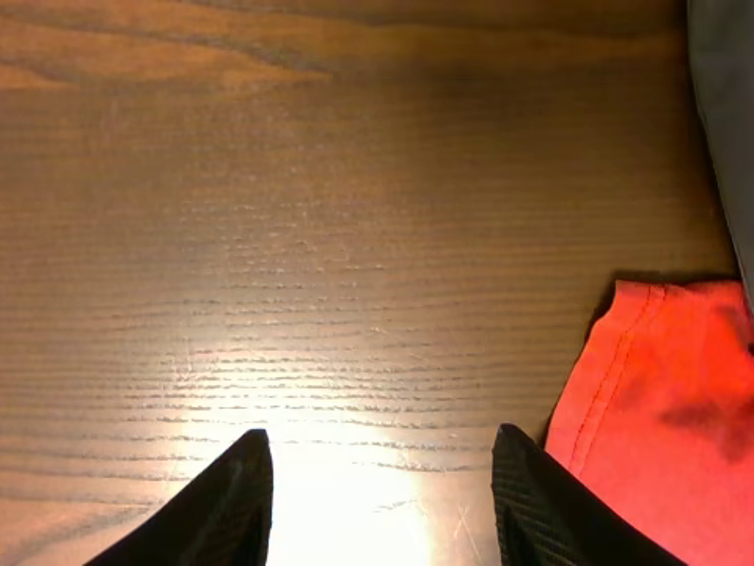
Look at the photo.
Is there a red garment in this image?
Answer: yes
